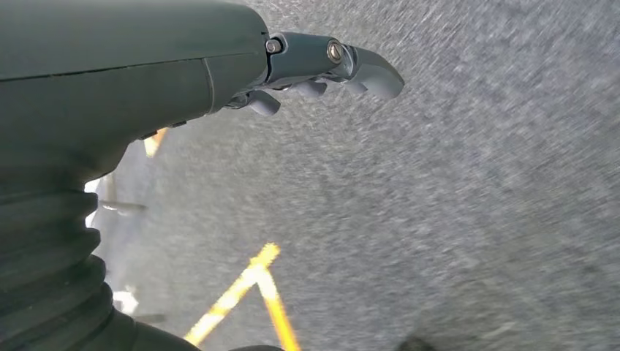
The depth at the point at (567, 245) is 15 inches.
Relative to the camera, the point at (531, 311) sits at a depth of 16 inches.
From the viewpoint of this photo, the point at (511, 267) is 16 inches away.
The point at (518, 193) lies at a distance from the point at (517, 334) of about 7 inches.
The point at (511, 267) and the point at (567, 245) are 3 inches apart.
The estimated depth of the point at (596, 226) from the camera is 14 inches.
